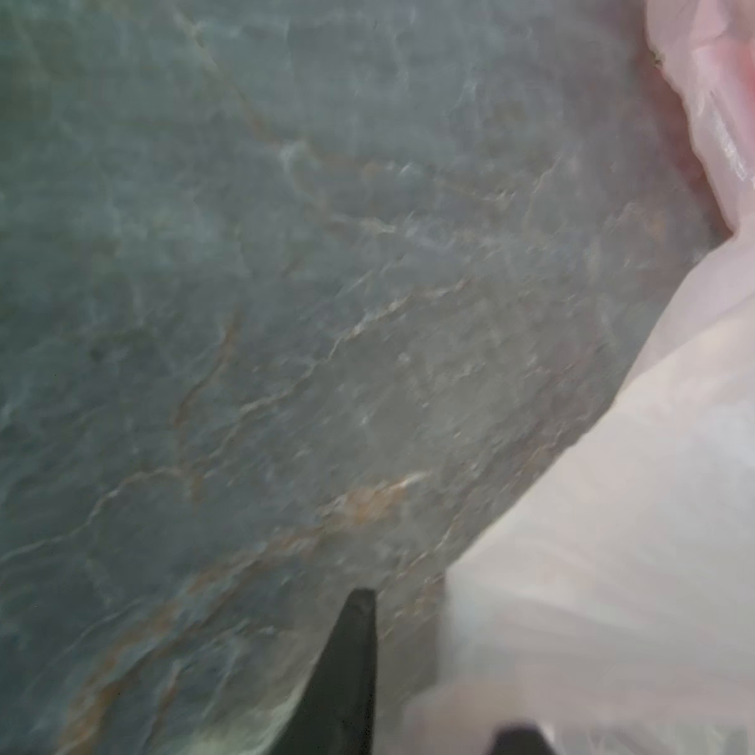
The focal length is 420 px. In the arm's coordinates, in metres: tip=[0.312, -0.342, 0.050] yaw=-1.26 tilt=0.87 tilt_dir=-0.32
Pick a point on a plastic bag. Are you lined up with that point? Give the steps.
Plastic bag: at (749, 80)
Spot straight below the gripper: (337, 580)
Error right in the image ≈ 0.241 m
Error up in the image ≈ 0.244 m
Image right, in the arm's axes = (cos(yaw), sin(yaw)) = (cos(-1.26), sin(-1.26)) = (0.306, -0.952)
Image up, in the arm's axes = (-sin(yaw), cos(yaw)) = (0.952, 0.306)
Move = error right * image right + error up * image up = 0.241 * (0.306, -0.952) + 0.244 * (0.952, 0.306) = (0.306, -0.155) m
Target = tip + move = (0.312, -0.342) + (0.306, -0.155) = (0.618, -0.497) m
Length of the move = sqrt(0.306^2 + (-0.155)^2) = 0.343 m
Lined up (within 0.02 m)? 0.343 >= 0.02, so no
